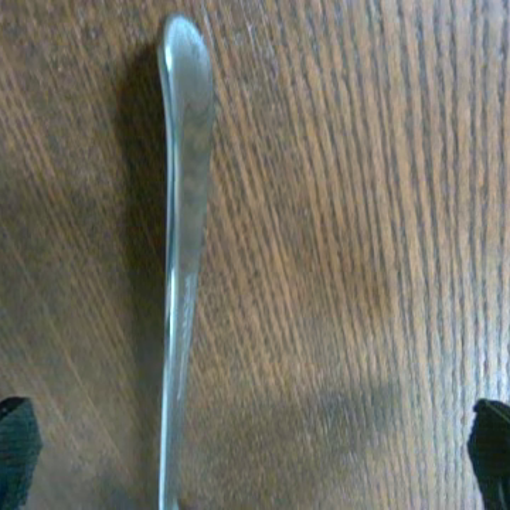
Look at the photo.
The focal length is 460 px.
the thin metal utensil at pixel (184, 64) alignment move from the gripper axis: 0.01 metres to the left / 0.07 metres up
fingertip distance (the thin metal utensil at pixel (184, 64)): 0.07 metres
